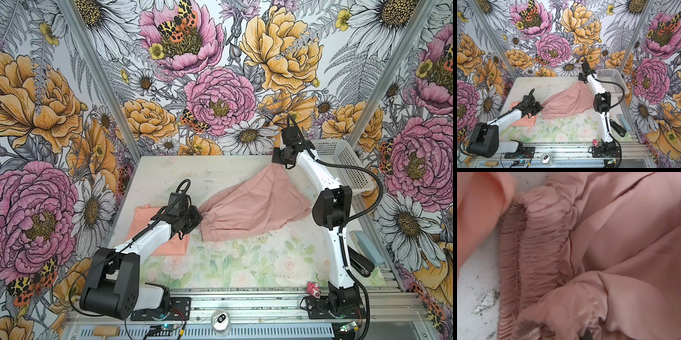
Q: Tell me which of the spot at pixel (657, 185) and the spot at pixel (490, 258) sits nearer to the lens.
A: the spot at pixel (490, 258)
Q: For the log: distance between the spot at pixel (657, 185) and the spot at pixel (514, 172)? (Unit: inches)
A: roughly 5.3 inches
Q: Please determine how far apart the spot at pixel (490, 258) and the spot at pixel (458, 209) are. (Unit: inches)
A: Straight line: 1.6 inches.
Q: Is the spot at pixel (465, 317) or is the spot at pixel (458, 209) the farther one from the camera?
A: Probably the spot at pixel (465, 317).
